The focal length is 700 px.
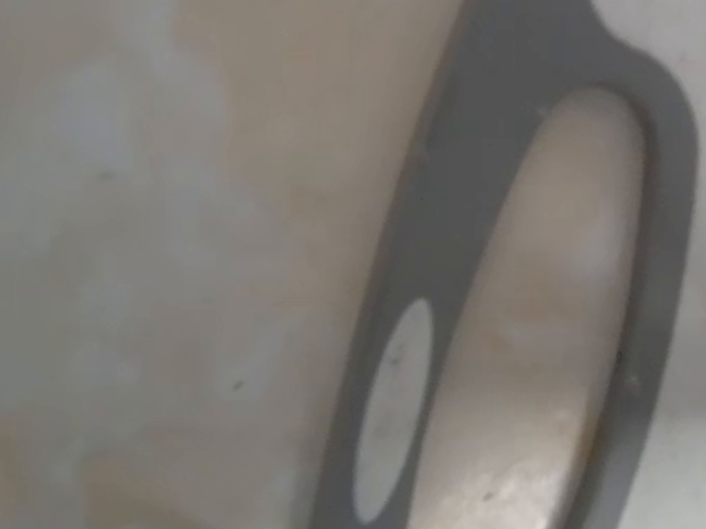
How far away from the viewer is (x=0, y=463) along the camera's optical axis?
0.093m

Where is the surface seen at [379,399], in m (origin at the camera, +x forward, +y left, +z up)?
(0.095, -0.004, -0.016)

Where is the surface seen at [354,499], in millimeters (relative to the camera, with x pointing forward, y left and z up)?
(99, -2, -29)

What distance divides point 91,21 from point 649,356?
0.079m

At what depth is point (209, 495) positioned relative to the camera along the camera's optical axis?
0.096 meters

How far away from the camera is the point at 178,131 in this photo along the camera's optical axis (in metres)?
0.085

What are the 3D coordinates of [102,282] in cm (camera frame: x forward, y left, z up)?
(8.9, 2.6, -0.1)

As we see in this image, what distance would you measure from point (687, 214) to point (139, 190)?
69mm

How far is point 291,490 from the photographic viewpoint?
0.097m

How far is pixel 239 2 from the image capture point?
82mm

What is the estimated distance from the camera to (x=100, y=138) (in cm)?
8.5

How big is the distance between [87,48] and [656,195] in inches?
2.74

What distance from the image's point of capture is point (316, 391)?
0.094 m

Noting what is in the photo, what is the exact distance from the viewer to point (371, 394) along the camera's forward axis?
9.5 cm

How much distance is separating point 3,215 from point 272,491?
0.042 m

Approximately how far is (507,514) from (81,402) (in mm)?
55

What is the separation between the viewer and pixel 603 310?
0.095 m
